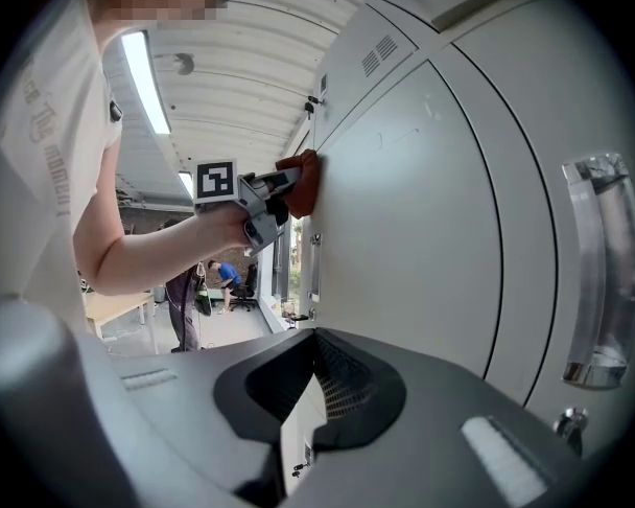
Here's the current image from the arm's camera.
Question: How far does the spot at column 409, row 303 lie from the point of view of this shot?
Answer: 0.106 m

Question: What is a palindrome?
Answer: A palindrome is a word or phrase that reads the same forwards and backwards.

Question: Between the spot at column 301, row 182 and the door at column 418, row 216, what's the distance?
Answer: 0.210 m

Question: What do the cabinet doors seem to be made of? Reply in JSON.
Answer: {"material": "metal"}

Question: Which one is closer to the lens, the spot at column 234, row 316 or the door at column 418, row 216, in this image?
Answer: the door at column 418, row 216

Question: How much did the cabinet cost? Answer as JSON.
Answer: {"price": null, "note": "can't tell from the photo"}

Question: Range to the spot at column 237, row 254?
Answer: 4.057 m

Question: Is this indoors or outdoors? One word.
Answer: Indoors

